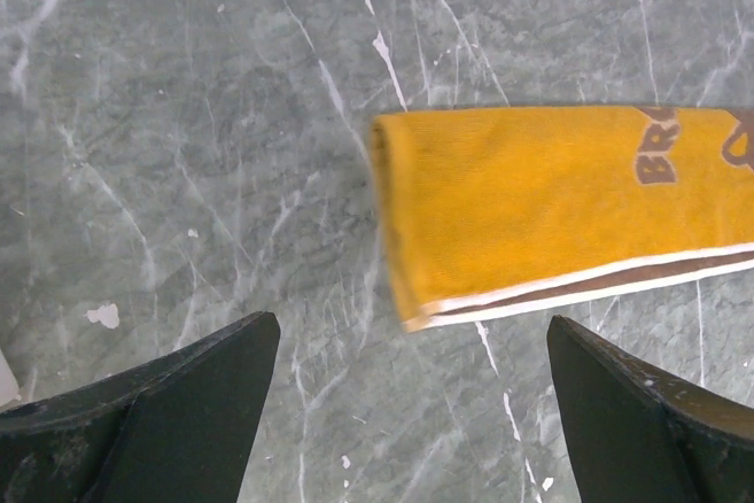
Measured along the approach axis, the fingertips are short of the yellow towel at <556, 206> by 5.8 in.
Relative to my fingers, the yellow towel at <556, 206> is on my right.
